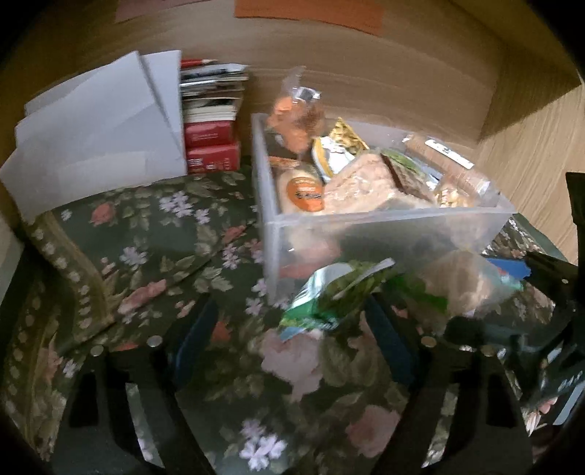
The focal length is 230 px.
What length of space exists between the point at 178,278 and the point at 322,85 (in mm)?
305

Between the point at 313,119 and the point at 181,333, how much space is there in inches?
6.89

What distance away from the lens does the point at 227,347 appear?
117mm

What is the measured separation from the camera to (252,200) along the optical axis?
0.694 feet

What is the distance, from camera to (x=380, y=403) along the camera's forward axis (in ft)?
0.308

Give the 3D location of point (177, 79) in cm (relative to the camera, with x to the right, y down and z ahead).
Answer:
(-10.2, -13.9, 14.3)

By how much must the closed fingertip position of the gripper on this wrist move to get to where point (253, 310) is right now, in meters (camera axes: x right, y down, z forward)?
(-0.025, 0.014, 0.011)

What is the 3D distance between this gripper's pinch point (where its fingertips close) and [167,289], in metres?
0.090

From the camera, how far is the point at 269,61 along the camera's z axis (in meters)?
0.234

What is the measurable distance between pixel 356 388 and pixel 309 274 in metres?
0.074

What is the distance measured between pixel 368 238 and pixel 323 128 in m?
0.115

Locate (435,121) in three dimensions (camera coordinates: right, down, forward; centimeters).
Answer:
(27.2, -21.9, 32.3)

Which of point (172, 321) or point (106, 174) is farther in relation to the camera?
point (106, 174)

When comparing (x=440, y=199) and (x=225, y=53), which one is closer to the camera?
(x=440, y=199)

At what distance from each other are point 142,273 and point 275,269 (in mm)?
110

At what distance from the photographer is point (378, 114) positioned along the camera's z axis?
312 mm

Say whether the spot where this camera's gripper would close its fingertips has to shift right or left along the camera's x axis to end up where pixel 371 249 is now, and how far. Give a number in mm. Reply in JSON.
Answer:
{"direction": "right", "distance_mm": 45}

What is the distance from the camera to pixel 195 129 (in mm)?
197

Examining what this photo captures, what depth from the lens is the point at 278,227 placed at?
9.4 centimetres

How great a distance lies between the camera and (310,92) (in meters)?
0.159

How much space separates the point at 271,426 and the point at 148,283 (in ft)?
0.410

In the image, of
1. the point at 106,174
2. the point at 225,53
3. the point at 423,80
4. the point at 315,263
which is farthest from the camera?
the point at 423,80

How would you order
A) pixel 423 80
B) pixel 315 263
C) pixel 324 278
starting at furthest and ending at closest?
pixel 423 80
pixel 315 263
pixel 324 278

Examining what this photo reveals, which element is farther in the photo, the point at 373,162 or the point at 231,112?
the point at 231,112

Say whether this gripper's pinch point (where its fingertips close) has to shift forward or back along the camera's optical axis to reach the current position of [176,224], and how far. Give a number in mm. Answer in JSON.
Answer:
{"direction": "forward", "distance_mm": 35}

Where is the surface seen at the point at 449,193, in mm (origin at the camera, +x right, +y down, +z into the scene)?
(135, -37, 158)

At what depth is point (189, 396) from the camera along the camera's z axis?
0.277 feet
